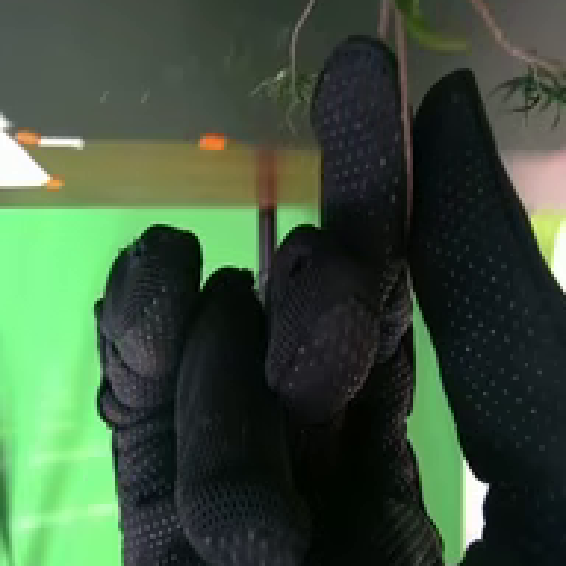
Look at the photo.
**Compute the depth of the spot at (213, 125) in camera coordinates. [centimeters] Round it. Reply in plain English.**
The distance between the lens and the spot at (213, 125) is 21 centimeters.

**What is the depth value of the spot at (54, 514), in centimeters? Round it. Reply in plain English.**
Seen from the camera, the spot at (54, 514) lies at a depth of 103 centimeters.

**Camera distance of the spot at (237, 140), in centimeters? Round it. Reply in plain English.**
Looking through the camera, the spot at (237, 140) is about 23 centimeters away.

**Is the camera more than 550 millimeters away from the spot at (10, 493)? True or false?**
true

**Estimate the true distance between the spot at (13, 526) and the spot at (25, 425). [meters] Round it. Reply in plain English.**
The Euclidean distance from the spot at (13, 526) to the spot at (25, 425) measures 0.18 meters.

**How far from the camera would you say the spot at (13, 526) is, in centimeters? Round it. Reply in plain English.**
The camera sees the spot at (13, 526) at a depth of 101 centimeters.

